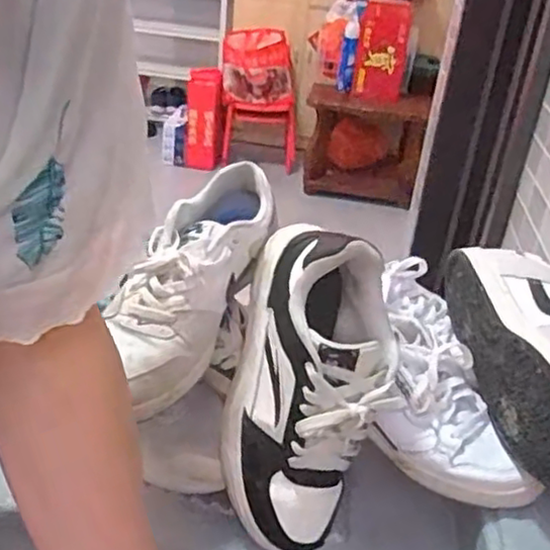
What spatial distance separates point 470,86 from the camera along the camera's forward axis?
52.84 inches

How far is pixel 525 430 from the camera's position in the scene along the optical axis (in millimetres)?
514

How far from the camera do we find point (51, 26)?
25.5 centimetres

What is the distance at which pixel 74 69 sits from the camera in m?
0.274

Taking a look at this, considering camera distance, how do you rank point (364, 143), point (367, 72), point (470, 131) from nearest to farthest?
1. point (470, 131)
2. point (367, 72)
3. point (364, 143)

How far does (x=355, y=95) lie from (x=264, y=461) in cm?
214.2

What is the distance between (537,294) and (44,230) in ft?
1.383

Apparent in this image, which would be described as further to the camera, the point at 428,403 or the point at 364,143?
the point at 364,143

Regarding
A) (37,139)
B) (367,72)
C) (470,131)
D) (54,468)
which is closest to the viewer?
(37,139)

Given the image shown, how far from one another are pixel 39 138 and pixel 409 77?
7.794 ft

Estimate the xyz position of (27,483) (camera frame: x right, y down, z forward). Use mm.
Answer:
(-141, 119, 373)

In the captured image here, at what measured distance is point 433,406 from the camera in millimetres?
560

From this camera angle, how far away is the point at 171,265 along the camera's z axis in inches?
21.02

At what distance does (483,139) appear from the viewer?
140.3cm

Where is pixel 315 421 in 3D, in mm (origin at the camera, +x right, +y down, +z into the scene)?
(32, 112, 503)

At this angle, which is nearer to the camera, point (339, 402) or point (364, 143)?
point (339, 402)

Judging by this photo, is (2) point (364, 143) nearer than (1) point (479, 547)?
No

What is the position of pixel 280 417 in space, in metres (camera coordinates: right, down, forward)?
(0.005, 0.113, 0.520)

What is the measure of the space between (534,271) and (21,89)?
1.536ft

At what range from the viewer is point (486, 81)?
1.345 metres

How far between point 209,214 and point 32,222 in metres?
0.305

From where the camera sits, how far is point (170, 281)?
0.532 meters

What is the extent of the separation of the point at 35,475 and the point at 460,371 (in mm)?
371
